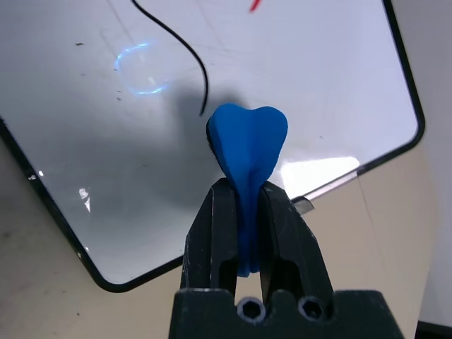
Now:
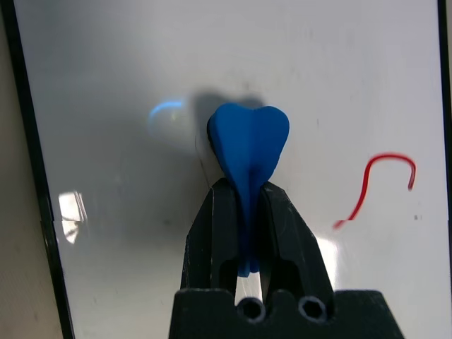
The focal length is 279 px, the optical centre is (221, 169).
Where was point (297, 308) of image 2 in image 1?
on the gripper
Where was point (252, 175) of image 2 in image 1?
moved
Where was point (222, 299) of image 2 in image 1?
on the gripper
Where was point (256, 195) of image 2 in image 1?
on the gripper
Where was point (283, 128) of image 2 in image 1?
on the gripper
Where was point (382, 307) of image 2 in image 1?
on the gripper
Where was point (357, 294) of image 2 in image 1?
on the gripper
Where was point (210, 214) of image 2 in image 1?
on the gripper
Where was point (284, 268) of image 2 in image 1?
on the gripper
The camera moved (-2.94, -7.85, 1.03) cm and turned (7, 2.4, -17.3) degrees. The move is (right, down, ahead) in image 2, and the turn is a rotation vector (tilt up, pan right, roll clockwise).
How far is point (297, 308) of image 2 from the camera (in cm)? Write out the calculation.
Same point in image 1: it moves with the camera, so can't triangulate
Estimated depth: about 6.3 cm
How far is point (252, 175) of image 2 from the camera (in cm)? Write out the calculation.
Same point in image 1: it moved, so can't triangulate
Estimated depth: about 11.9 cm
